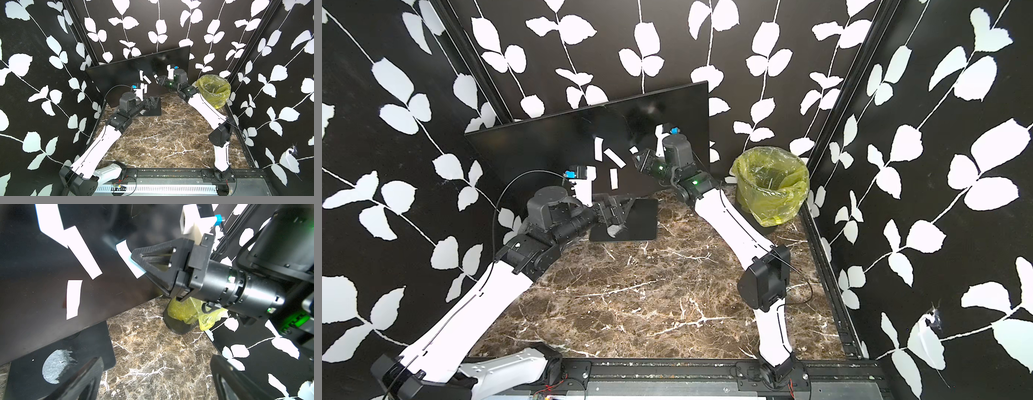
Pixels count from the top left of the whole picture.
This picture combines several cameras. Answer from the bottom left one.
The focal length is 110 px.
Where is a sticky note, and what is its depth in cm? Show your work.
Pixel: (126, 258)
Edges: (119, 243), (141, 276)
Size in pixels = √((141 − 119)² + (276 − 243)²) = 40 px
Real size ≈ 6.7 cm
Distance from the camera = focal length × real size ÷ size in pixels = 110 × 6.7 ÷ 40 = 18.4 cm
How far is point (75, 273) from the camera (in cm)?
16.9
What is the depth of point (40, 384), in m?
0.29
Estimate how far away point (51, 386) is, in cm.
29.5
